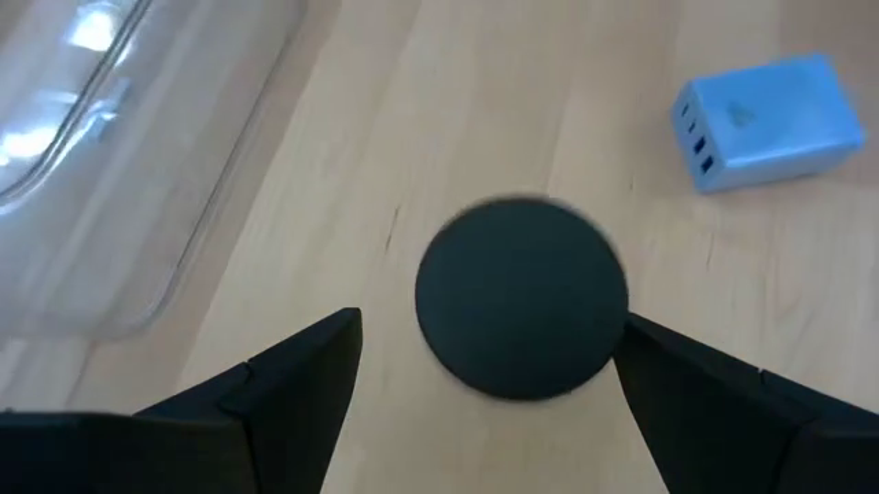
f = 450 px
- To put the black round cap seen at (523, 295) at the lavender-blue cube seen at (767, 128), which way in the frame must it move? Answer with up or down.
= up
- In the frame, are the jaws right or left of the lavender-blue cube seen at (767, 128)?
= left
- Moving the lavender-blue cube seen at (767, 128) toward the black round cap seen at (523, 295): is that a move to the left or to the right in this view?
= left
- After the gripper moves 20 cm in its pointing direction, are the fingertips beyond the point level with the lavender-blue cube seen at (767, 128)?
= yes
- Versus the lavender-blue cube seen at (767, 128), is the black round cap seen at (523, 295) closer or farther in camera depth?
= closer
